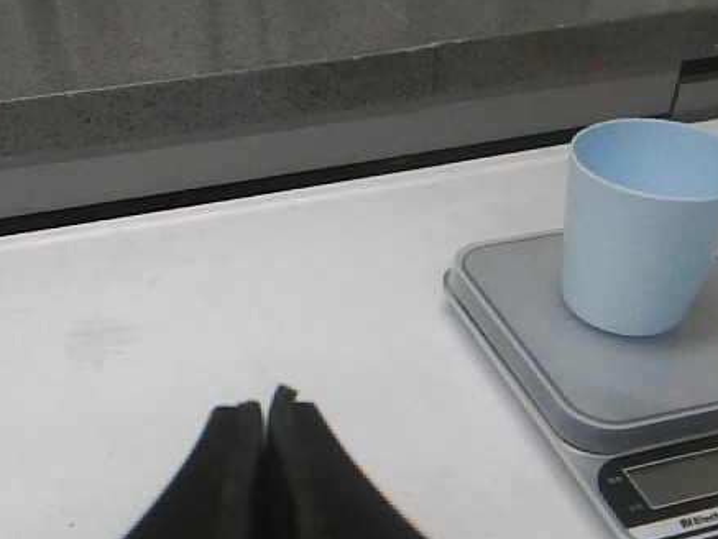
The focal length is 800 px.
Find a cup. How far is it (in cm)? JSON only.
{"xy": [643, 224], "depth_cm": 34.6}
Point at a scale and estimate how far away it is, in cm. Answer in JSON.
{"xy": [705, 472], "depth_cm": 34.2}
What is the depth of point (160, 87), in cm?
52.1
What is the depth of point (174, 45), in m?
0.574
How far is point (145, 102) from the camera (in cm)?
52.4
